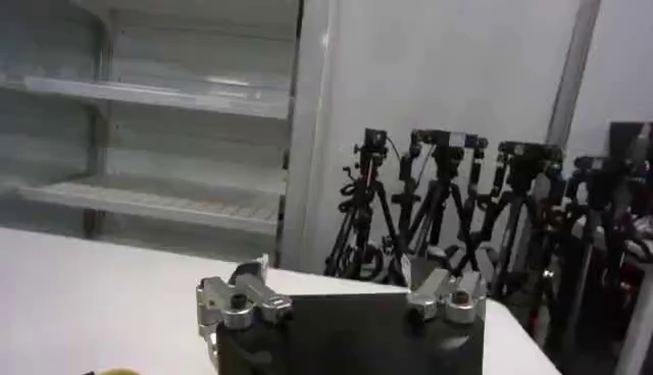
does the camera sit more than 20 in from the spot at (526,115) yes
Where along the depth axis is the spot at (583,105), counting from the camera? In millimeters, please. 1489
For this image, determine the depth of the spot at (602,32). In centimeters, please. 142.4
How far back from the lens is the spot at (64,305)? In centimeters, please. 43.8
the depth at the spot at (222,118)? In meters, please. 1.405
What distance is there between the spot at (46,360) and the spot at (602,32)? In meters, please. 2.003
